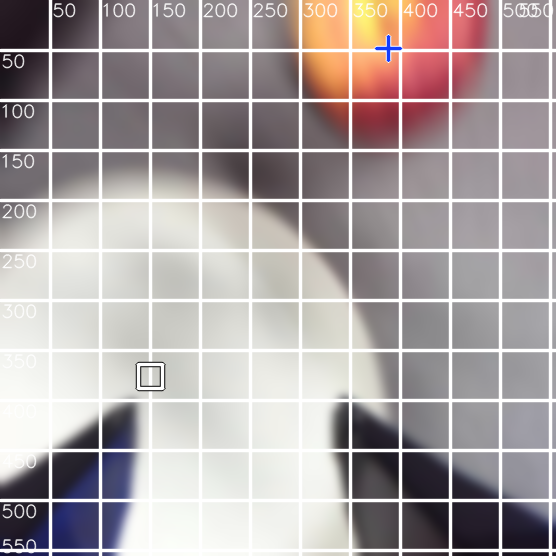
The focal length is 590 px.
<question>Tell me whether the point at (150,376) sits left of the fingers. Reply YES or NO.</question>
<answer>YES.</answer>
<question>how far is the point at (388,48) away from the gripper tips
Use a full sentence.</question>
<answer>The point at (388,48) is located 146 mm from the end effector's fingertips.</answer>
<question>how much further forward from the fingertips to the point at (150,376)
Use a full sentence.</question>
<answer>Depth-wise, along the approach, the point at (150,376) lies in front of the fingers by 131 mm.</answer>
